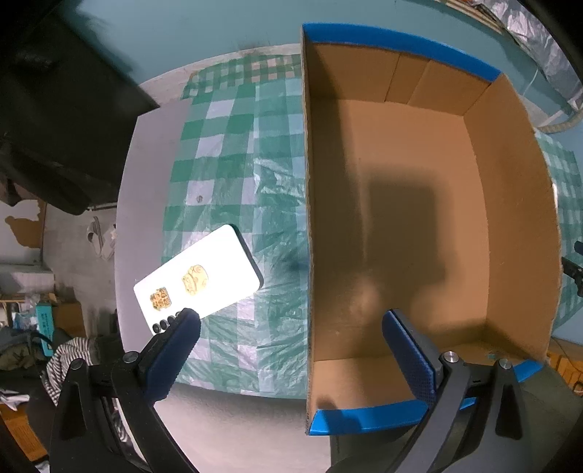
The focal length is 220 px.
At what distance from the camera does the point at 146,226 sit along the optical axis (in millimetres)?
237

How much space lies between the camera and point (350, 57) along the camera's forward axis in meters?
0.152

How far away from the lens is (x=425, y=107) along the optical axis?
0.207m

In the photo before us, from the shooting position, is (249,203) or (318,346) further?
(249,203)

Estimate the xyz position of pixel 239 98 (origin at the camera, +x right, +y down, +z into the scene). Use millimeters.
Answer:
(-64, -187, 237)

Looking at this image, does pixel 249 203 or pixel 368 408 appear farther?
pixel 249 203

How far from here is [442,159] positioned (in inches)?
7.98

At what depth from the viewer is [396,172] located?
20.8 centimetres

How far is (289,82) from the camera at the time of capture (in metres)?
0.232

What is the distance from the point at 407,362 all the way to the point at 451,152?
250 millimetres

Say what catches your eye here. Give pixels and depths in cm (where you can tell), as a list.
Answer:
- white phone (198,278): 22.0 cm
- empty cardboard box (510,203)

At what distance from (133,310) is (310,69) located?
1.151ft

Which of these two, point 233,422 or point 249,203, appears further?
point 233,422

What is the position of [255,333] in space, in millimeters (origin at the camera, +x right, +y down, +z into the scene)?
(-35, 91, 213)

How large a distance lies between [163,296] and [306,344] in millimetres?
166

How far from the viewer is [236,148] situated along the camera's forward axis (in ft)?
0.760

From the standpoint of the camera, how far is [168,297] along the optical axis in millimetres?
222

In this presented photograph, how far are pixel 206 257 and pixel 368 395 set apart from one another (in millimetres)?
197
